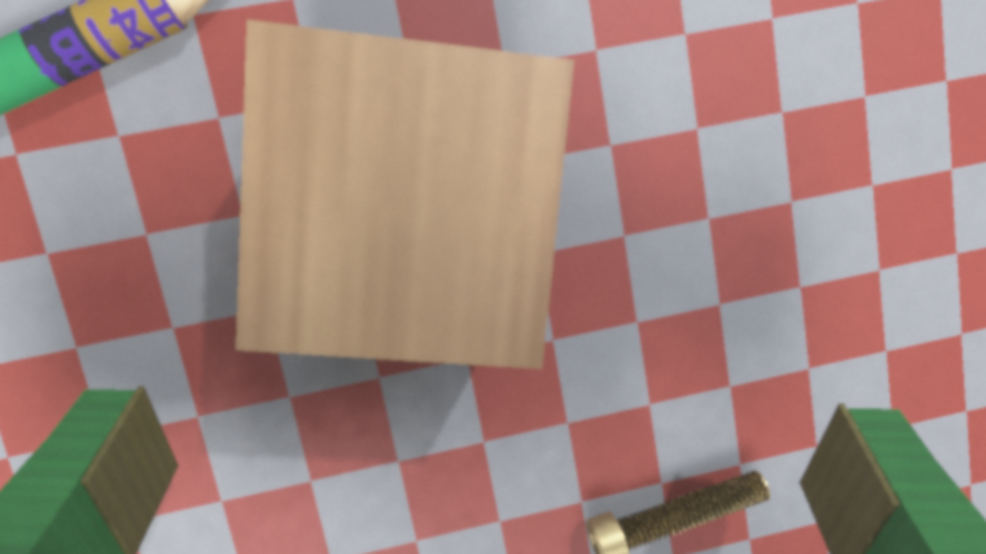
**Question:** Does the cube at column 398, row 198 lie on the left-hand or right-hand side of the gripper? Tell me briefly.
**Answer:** I'd say left.

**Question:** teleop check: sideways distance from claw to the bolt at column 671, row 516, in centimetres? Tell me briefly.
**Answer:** 3.3cm right, more or less.

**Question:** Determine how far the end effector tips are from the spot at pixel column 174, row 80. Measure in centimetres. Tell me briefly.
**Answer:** I estimate 7.3cm.

